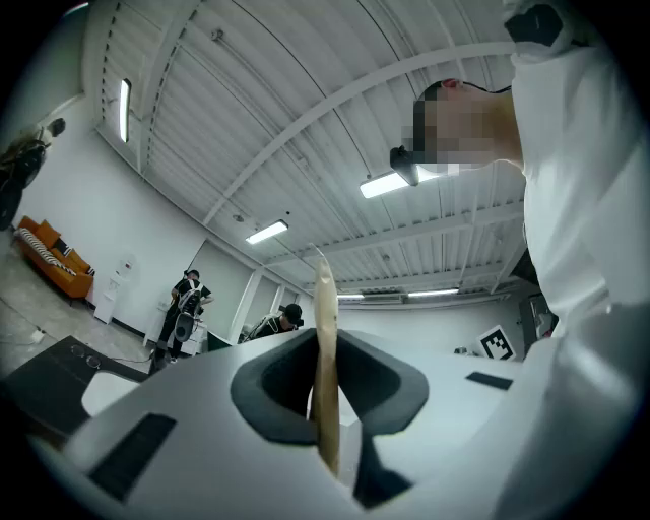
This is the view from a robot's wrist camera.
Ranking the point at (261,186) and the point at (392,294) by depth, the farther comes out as the point at (392,294).
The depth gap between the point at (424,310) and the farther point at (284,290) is 92 cm.
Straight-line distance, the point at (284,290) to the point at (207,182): 368 cm.
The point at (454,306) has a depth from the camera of 344 cm.
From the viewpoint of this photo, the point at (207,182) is 207 cm away.
